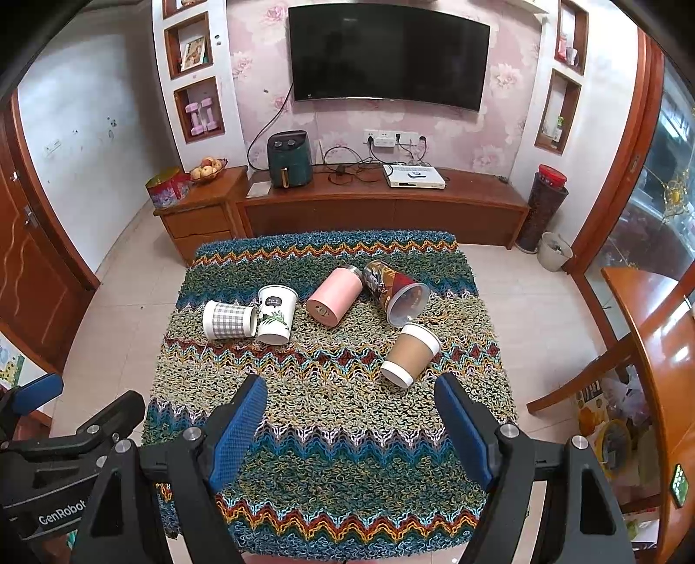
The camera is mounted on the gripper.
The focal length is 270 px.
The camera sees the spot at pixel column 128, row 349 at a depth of 113.8 cm.
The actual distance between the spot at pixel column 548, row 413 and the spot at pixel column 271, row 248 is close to 134.0 cm.
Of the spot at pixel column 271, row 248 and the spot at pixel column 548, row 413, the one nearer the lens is the spot at pixel column 271, row 248.
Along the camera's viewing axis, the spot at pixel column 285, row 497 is 30.6 cm out.
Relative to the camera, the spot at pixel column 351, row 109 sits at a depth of 123.7 cm.
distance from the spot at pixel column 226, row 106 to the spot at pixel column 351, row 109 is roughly 72.1 cm
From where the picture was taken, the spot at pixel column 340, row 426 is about 37.4 cm away.
